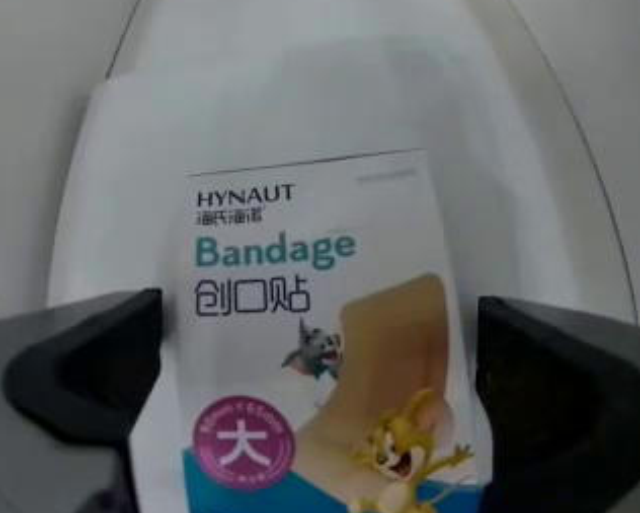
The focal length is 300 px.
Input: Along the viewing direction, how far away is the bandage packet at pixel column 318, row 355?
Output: about 9.1 cm
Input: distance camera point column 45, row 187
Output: about 12.1 cm
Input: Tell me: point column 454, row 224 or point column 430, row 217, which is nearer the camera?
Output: point column 430, row 217
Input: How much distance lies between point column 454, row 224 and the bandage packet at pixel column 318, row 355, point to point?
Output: about 7.6 cm
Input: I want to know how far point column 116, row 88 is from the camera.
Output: about 13.2 cm
